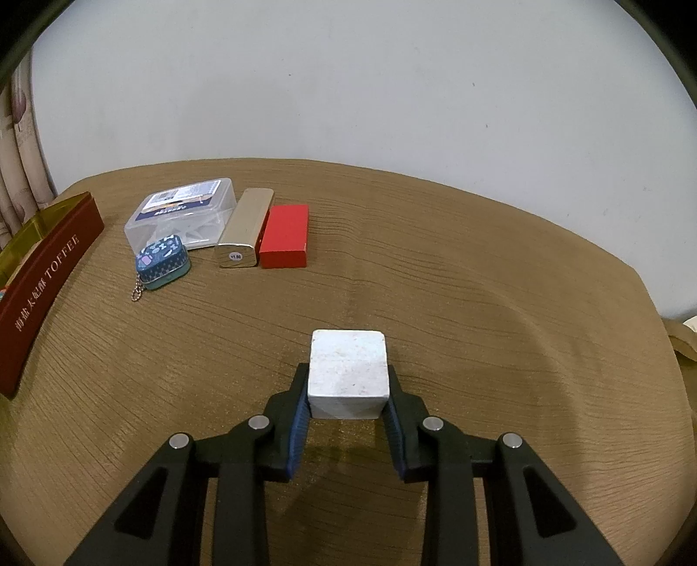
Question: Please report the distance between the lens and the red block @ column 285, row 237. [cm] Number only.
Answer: 16.9

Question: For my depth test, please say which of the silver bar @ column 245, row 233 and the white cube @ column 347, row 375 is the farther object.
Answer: silver bar

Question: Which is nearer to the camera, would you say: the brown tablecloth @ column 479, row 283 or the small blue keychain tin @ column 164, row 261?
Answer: small blue keychain tin

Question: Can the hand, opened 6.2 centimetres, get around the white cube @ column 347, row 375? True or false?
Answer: True

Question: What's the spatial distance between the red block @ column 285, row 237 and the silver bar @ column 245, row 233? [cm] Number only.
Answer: 2.8

